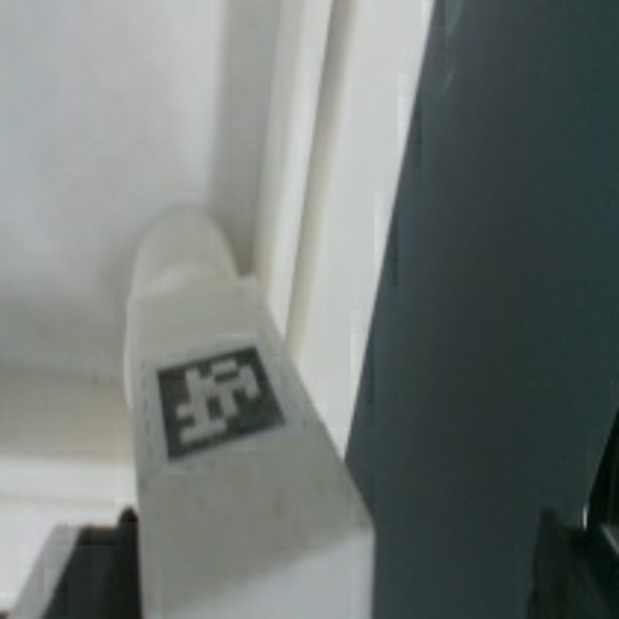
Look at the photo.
Let me know the depth of the spot at [517, 154]. [cm] Number only.
17.6
Depth of the spot at [184, 254] from the viewer? [cm] Number only.
12.3
Not the pixel distance, the real one: how far is the spot at [605, 39] from the spot at [184, 254]? [cm] Number only.
16.2
Which of the spot at [39, 119] or the spot at [605, 39] is the shorter distance from the camera?
spot at [39, 119]
Can you tell how far the spot at [393, 364] is from the camera? [cm] Number only.
18.2
how far away is the spot at [425, 402] from the camera in this shot
[cm] Number only.
19.1
What's the camera's distance to the spot at [473, 470]? [cm] Number only.
20.7
